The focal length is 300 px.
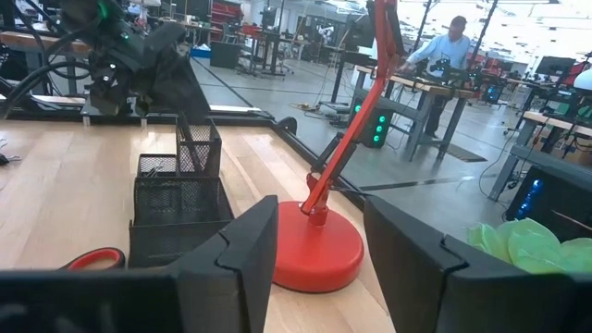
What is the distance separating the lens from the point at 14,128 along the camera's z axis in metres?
0.546

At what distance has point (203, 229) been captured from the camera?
0.367 metres

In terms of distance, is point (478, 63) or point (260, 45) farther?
point (260, 45)

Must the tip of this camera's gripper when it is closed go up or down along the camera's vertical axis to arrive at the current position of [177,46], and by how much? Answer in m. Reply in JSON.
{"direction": "up", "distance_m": 0.169}

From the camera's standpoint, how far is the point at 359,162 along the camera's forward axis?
306.0cm

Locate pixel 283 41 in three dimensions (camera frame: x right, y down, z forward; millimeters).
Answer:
(-176, -1917, 4618)

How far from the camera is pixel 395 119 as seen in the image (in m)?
3.685

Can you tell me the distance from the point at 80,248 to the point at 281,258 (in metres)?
0.214

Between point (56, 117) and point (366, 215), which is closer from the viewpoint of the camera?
point (366, 215)

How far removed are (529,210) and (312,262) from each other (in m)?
2.838

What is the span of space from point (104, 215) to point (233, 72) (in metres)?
4.718

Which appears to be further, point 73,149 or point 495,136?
point 495,136

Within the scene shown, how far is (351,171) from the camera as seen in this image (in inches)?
110.47

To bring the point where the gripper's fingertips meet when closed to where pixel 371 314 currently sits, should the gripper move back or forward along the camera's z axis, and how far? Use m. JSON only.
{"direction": "forward", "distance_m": 0.198}

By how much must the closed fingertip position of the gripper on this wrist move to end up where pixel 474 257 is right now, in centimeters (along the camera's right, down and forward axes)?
(2.7, 0.1, -4.6)

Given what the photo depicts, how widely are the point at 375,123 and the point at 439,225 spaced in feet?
5.200

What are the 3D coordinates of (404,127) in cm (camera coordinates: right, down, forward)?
(134.2, -47.1, 367.1)

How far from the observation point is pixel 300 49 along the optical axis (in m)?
4.695

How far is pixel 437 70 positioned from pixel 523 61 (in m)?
1.839

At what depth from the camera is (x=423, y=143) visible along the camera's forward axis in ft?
11.115

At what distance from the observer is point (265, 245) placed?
79 millimetres

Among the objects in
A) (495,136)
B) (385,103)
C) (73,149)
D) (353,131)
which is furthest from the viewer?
(495,136)

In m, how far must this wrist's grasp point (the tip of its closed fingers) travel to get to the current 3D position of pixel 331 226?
0.289

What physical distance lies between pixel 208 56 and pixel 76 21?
4625mm

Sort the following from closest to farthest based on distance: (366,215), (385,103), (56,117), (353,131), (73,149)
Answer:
(366,215) → (353,131) → (73,149) → (56,117) → (385,103)

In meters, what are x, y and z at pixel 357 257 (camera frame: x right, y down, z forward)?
(0.073, 0.107, 0.351)

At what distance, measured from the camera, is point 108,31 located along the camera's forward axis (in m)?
0.360
